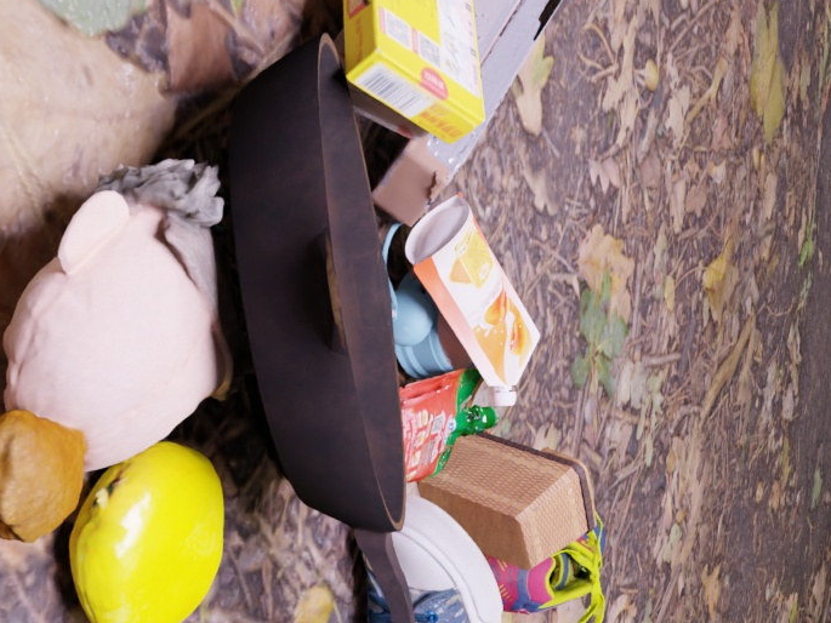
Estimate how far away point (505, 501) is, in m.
0.726
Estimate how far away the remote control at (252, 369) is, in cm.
59.3
